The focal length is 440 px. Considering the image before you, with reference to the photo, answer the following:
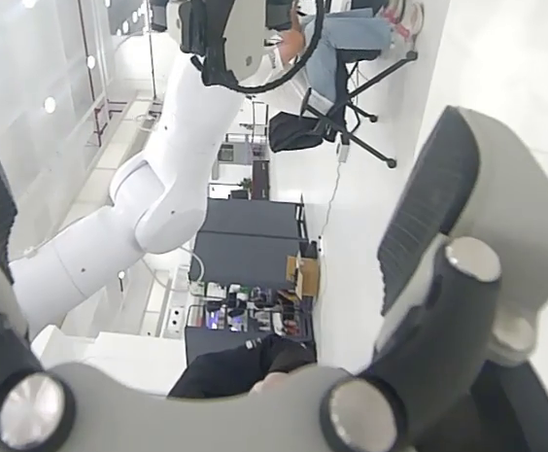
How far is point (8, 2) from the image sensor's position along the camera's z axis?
4182 mm

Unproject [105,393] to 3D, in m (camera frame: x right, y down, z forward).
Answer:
(-0.025, 0.023, 0.067)

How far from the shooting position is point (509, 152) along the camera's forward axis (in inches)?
3.61

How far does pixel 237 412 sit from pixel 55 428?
0.95 inches

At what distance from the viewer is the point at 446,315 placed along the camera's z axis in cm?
7.9

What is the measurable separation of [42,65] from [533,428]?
607.6 cm

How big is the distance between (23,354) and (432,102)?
541mm

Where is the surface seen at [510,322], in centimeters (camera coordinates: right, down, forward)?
(3.9, 1.4, 8.8)

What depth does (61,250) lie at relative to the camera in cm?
53.2

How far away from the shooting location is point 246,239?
5.26 m

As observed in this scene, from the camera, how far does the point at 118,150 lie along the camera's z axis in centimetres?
648.9

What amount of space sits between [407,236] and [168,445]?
0.195ft

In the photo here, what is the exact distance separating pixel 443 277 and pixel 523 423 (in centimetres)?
2.4

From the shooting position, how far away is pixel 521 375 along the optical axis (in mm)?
91

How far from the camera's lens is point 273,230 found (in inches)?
209.26

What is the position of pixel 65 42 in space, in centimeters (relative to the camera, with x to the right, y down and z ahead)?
(-298.4, -258.7, 540.0)

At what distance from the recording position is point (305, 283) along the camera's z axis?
4944 millimetres
